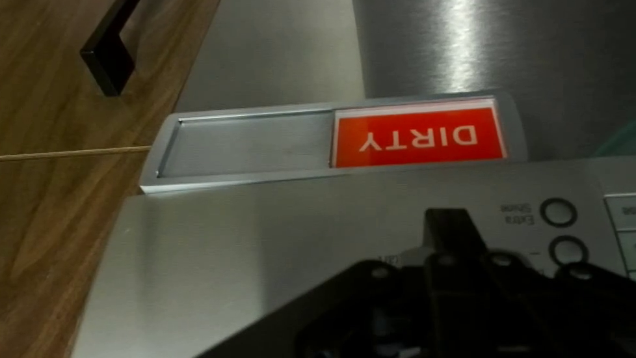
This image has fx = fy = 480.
- Determine whether the control panel at <199, 248> is located at a distance greater than 400 mm from the camera. Answer yes or no.
- no
- Determine whether the spot at pixel <300, 27> is located at a distance greater than 530 mm from the camera. Answer yes or no.
- no
- Determine whether the wooden cupboard at <24, 228> is located at a distance greater than 100 mm from the camera. Answer yes or no.
- yes
- Determine whether the spot at pixel <401, 70> is located at a distance greater than 500 mm from the camera. Answer yes or no.
- no
